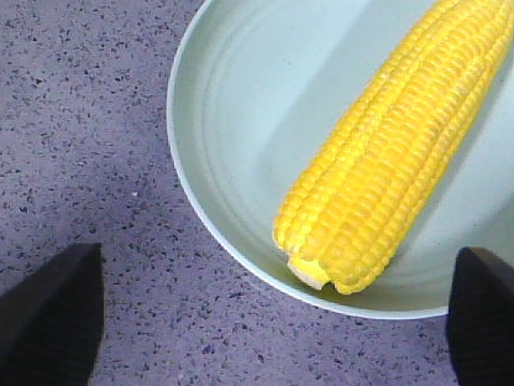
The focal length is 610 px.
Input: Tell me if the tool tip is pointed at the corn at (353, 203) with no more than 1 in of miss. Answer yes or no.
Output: no
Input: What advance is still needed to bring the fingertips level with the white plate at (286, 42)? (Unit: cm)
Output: about 21.0 cm
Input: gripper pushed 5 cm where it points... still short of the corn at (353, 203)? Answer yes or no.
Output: yes
